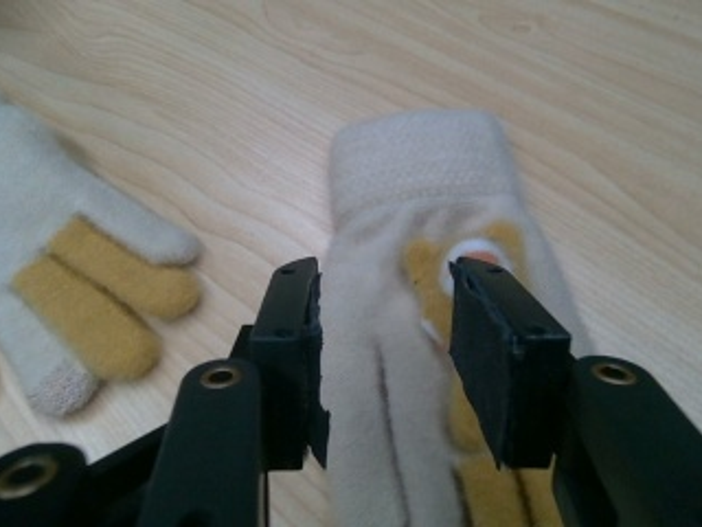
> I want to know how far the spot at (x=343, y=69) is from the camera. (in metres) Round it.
Roughly 0.25 metres.
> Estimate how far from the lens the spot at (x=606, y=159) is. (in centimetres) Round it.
Somewhere near 21 centimetres.
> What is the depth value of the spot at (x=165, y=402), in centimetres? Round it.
Estimated at 17 centimetres.
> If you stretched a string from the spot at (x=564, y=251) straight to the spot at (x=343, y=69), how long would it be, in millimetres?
That's roughly 143 millimetres.
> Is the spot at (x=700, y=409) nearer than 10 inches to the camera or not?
yes
